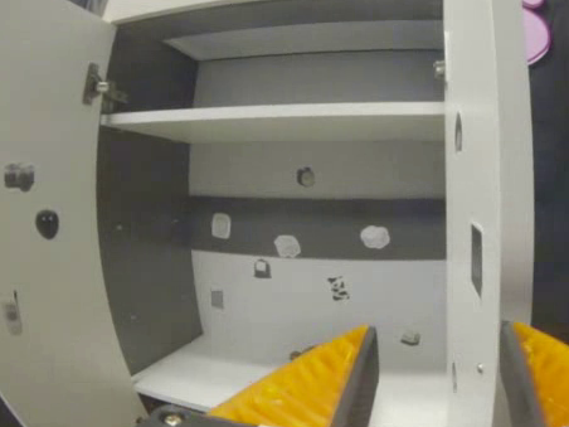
farther target (the spot at x=378, y=261, the spot at x=510, y=22) = spot at x=378, y=261
the spot at x=156, y=330 range from camera (centimeters) = 69.0
est. distance the spot at x=510, y=22 to the spot at x=121, y=344 (centimeters) = 67.0
